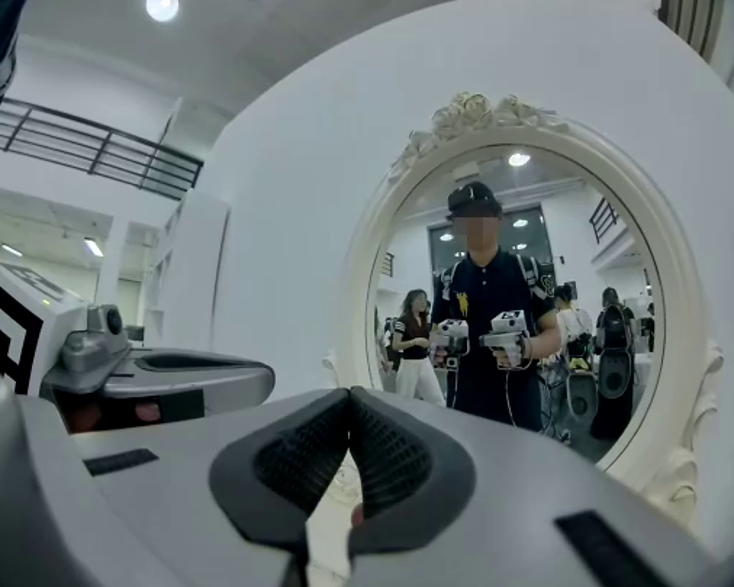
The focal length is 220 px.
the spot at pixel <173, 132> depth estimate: 82 inches
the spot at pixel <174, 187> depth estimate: 90 inches
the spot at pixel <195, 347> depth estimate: 36 inches
